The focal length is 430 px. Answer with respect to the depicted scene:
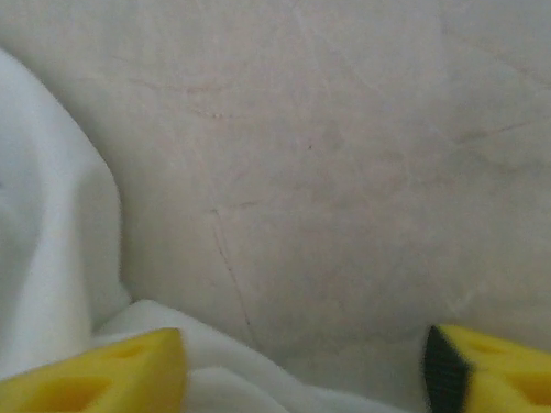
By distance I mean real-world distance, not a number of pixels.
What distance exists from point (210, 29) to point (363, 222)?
2.37 inches

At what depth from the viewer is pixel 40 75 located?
12.8 cm

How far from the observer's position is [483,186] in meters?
0.09

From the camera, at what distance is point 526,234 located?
3.32 inches

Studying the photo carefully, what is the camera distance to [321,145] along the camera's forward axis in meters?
0.10

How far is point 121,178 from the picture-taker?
12.1 cm

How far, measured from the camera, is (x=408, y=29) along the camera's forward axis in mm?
88

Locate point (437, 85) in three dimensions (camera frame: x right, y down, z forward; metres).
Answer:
(0.034, -0.025, 0.087)

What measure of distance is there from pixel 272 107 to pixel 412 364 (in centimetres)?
6.7

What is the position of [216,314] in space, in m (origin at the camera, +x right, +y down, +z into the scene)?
(-0.015, 0.028, 0.115)

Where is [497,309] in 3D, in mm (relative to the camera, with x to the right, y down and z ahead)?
(46, 21, 88)

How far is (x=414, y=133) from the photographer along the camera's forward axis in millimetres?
90

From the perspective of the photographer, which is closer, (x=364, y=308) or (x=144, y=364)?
(x=144, y=364)

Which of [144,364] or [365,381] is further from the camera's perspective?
[365,381]

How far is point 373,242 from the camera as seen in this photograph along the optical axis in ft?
0.32

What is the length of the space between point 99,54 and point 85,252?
5.5 cm

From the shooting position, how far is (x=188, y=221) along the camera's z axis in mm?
115

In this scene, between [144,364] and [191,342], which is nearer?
[144,364]

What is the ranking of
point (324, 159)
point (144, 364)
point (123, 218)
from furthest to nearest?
point (123, 218)
point (324, 159)
point (144, 364)

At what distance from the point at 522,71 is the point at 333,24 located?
4.0 centimetres

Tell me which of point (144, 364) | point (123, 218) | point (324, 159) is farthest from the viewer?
point (123, 218)

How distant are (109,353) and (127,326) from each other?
0.085ft

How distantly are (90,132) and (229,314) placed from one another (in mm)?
64
